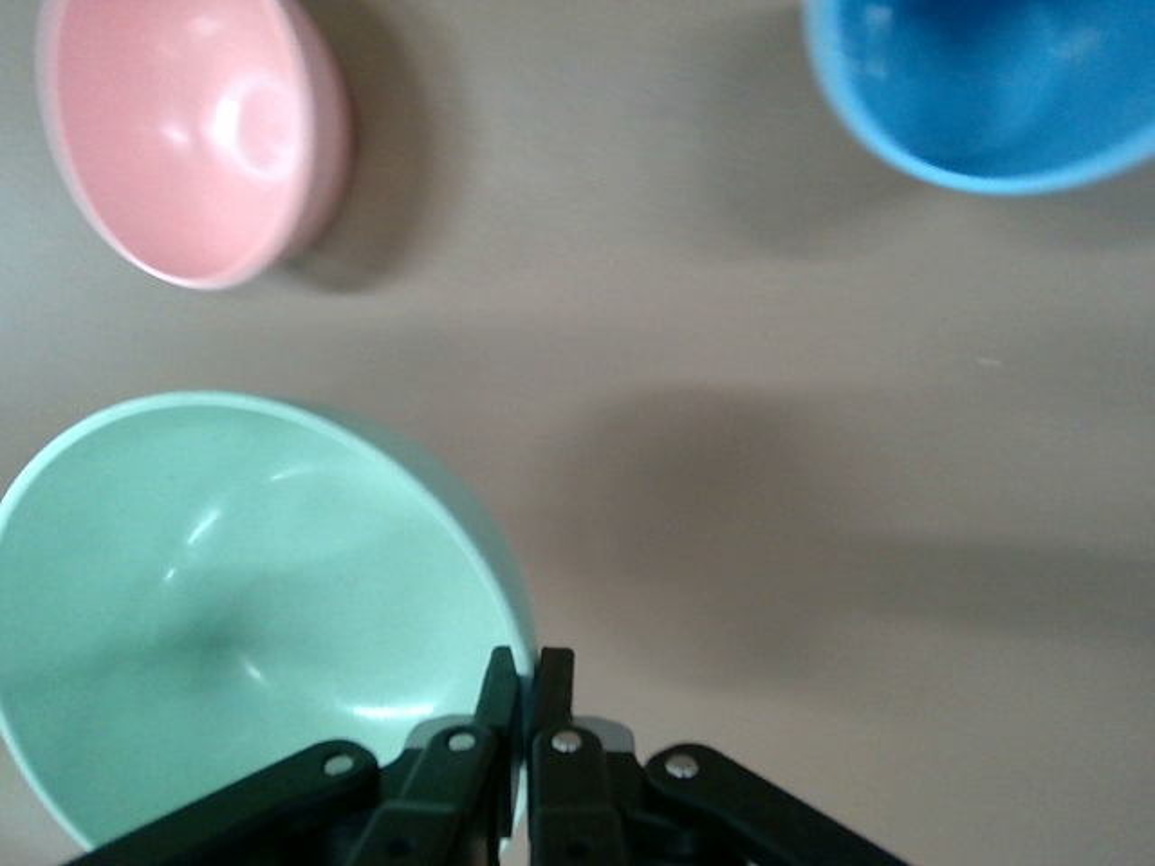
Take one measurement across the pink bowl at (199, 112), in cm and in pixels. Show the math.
Real size ≈ 13.0 cm
Edge pixels: (53, 144), (349, 144)
Size in pixels = 349 − 53 = 296 px
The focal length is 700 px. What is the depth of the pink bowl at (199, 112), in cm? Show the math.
Distance = focal length × real size / size in pixels = 700 × 13.0 / 296 = 30.7 cm
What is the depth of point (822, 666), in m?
0.299
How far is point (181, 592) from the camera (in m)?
0.196
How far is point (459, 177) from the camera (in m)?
0.297
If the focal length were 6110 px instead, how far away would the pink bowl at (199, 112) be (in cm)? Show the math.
Distance = focal length × real size / size in pixels = 6110 × 13.0 / 296 = 268.3 cm
